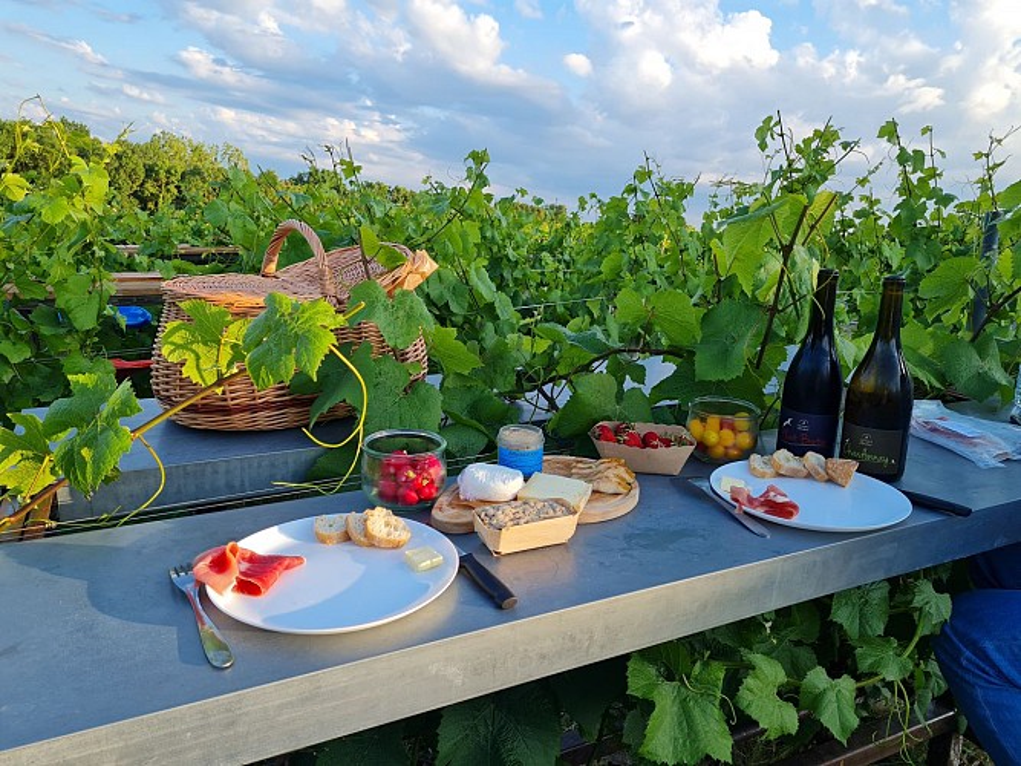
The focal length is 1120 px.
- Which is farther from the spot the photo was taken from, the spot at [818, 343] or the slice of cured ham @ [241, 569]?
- the spot at [818, 343]
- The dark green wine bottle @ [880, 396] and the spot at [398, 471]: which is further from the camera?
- the dark green wine bottle @ [880, 396]
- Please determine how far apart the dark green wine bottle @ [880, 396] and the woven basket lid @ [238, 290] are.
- 101 cm
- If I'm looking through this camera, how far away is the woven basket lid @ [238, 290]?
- 181 cm
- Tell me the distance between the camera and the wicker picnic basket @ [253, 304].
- 154 cm
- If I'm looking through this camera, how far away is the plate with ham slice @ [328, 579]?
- 120 cm
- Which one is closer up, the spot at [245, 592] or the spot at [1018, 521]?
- the spot at [245, 592]
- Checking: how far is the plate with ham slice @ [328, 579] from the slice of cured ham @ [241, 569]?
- 9 cm
